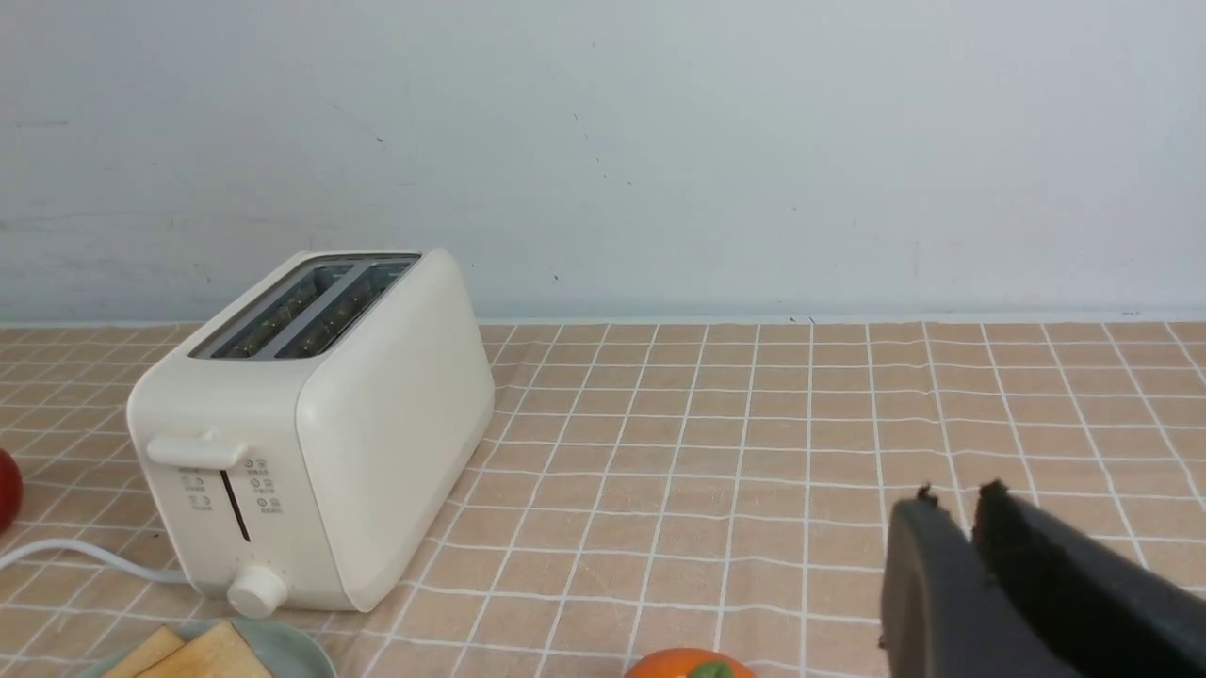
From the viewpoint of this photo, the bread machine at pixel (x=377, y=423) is 50 cm away.
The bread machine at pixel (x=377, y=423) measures 24 cm across.
